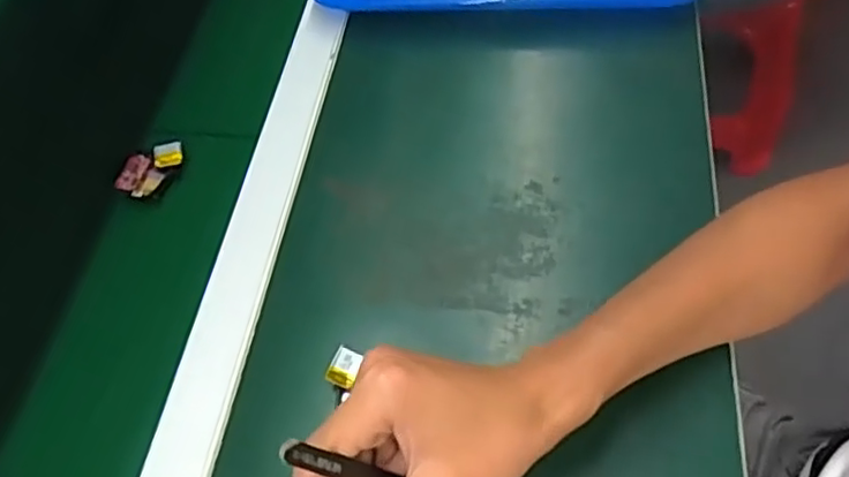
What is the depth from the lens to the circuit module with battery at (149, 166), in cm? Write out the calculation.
Opposite edges: (179, 140), (128, 196)
Real span parallel to the image plane ≈ 5.7 cm
Span in pixels = √((179 − 128)² + (196 − 140)²) = 76 px
Focal length ≈ 700 px
Depth = focal length × real span ÷ span in pixels = 700 × 5.7 ÷ 76 = 52.5 cm
